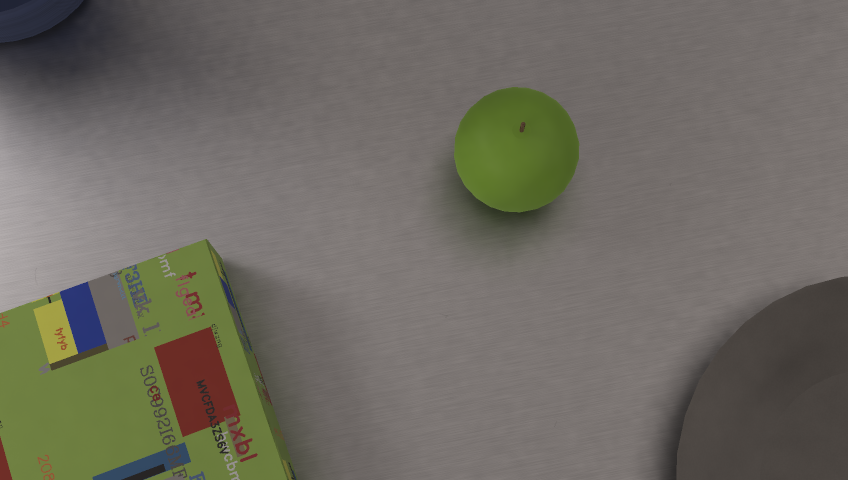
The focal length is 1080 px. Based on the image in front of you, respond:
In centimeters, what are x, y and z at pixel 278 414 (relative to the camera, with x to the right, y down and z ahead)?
(-8.5, 10.1, 62.7)

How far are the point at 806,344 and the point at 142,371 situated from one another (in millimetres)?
377

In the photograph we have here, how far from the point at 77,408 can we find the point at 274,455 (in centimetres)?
10.9

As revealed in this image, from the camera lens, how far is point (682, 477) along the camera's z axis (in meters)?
0.595

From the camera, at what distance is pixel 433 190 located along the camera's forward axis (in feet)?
2.169

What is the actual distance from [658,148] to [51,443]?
392mm

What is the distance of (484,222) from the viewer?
0.656 m

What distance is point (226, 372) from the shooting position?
583 millimetres

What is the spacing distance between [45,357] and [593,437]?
0.310 metres

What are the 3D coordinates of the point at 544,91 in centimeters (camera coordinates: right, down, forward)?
(7.6, -9.3, 67.7)

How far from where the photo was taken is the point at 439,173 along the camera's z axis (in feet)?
2.178

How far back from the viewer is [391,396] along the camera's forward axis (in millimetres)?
630

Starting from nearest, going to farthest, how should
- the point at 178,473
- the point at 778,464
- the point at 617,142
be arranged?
the point at 178,473, the point at 778,464, the point at 617,142

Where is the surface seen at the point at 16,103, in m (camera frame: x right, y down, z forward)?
(-0.254, -0.085, 0.674)

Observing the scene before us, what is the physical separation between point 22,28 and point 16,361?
0.216m

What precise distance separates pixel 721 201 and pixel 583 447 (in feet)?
0.568

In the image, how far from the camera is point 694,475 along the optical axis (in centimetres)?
59.9

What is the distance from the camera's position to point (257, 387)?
582 millimetres

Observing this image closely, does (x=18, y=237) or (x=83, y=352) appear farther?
(x=18, y=237)

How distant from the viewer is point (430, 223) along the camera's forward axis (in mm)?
656

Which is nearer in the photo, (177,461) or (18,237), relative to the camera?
(177,461)

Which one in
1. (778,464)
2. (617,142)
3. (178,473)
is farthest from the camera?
(617,142)
